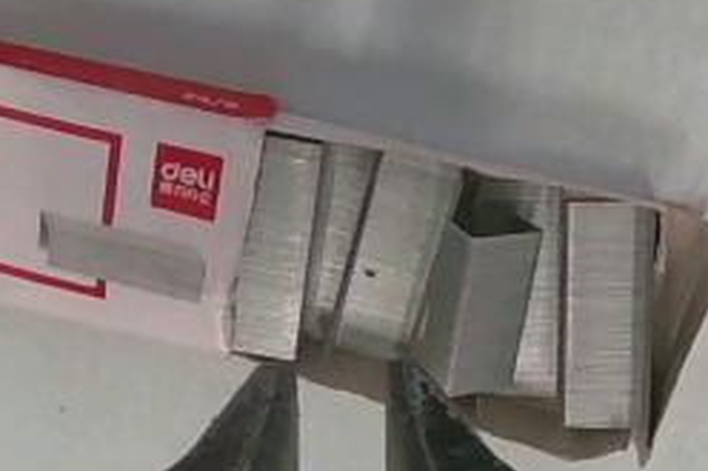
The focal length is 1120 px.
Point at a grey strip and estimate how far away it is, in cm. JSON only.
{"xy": [84, 246], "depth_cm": 16.8}
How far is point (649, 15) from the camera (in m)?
0.152
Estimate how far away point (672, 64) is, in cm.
15.4
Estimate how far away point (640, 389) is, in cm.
16.7
